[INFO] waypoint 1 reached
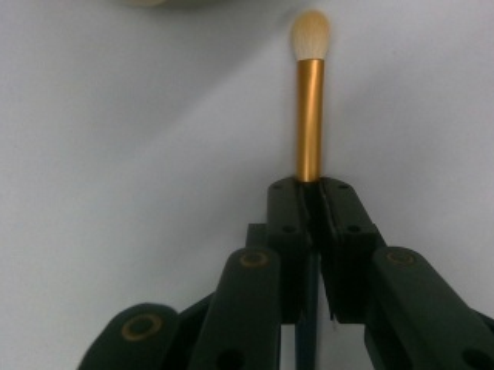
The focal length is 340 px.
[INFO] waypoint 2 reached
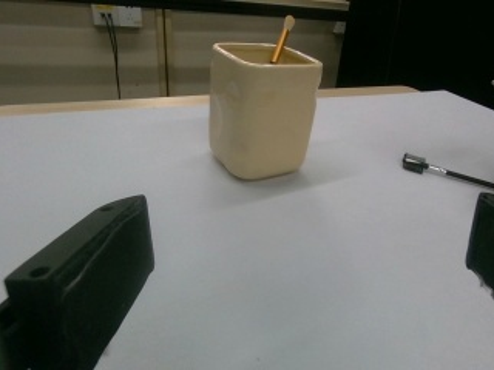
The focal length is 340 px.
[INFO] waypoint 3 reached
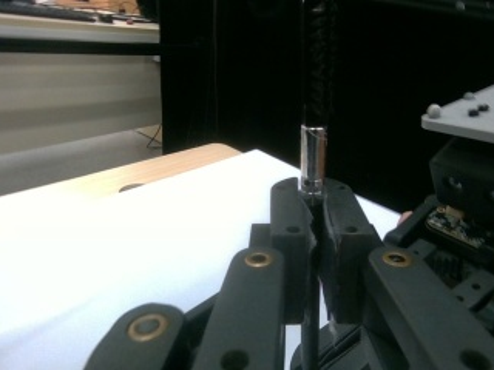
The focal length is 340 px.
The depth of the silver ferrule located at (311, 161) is 8.8 cm.
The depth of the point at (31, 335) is 26.6 cm.
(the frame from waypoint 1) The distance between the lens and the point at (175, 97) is 10.2 cm.
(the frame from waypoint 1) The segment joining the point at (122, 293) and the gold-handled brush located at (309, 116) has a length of 8.2 cm.
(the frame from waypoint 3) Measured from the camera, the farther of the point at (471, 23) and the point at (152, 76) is the point at (152, 76).
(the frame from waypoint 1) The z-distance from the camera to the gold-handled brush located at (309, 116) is 9.2 cm.
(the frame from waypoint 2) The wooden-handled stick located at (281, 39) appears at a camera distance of 32.7 cm.
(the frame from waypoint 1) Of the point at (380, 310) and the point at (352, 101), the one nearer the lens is the point at (380, 310).
